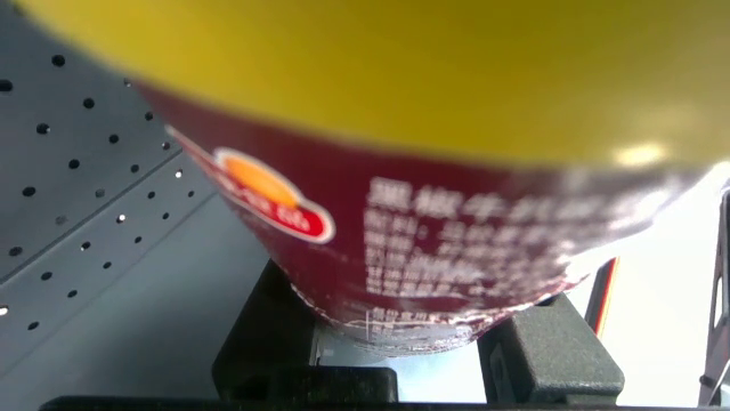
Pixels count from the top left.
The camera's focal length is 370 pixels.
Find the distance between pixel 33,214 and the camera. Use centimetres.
20.0
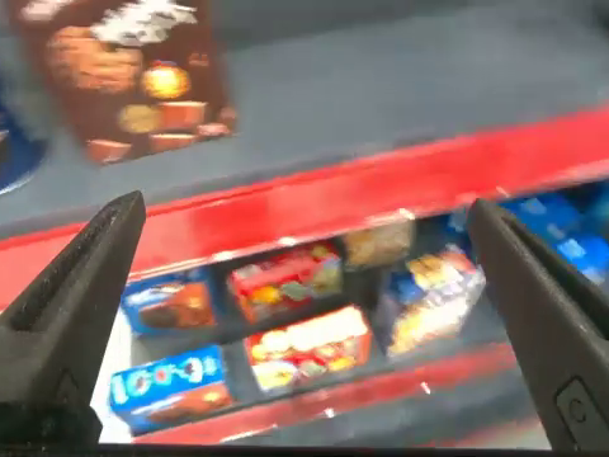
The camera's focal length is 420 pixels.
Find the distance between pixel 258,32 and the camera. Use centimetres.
34.2
